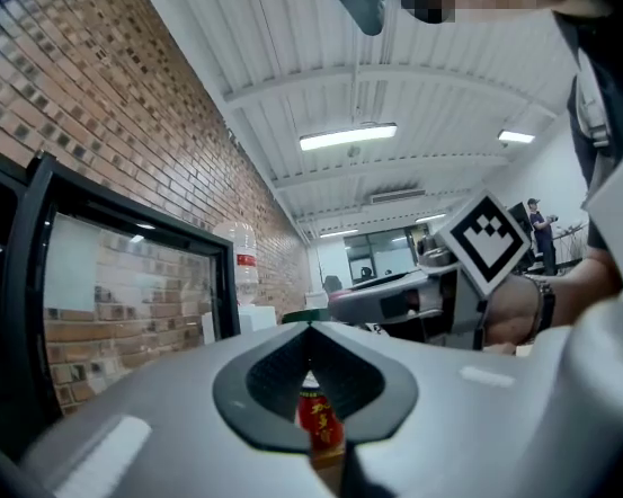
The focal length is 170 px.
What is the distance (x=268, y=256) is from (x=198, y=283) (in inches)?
67.09

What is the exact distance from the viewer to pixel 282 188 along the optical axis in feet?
9.550

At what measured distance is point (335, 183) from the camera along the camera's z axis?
3.222m

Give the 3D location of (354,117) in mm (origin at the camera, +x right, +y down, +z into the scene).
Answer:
(530, -1569, 1701)

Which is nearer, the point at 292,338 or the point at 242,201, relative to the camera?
the point at 292,338

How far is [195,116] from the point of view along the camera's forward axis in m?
0.820

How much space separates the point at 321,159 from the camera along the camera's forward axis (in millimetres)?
2608

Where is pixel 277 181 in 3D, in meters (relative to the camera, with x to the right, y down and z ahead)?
(-0.606, -1.213, 2.902)

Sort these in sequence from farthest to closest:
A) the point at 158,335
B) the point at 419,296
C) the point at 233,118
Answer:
the point at 233,118
the point at 158,335
the point at 419,296

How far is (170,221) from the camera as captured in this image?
22.2 centimetres

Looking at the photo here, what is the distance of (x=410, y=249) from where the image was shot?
4169 mm

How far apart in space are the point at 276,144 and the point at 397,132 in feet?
6.054

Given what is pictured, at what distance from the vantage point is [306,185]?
3.139 meters

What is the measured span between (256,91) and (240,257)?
165.0cm

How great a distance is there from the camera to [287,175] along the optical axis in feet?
9.394

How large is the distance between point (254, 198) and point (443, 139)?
10.874ft

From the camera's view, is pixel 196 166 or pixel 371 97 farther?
pixel 371 97
